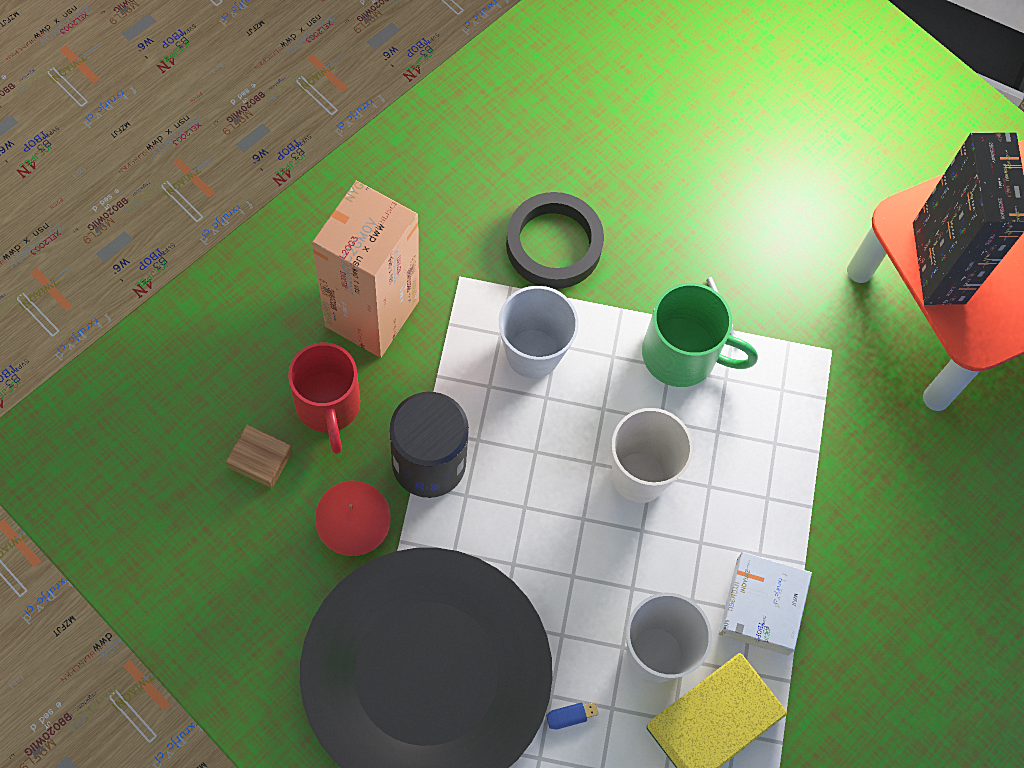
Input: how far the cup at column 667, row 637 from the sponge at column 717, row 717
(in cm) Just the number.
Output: 10
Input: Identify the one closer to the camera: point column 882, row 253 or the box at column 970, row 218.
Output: box at column 970, row 218
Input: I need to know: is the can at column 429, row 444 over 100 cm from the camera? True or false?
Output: True
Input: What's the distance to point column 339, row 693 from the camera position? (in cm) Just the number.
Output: 144
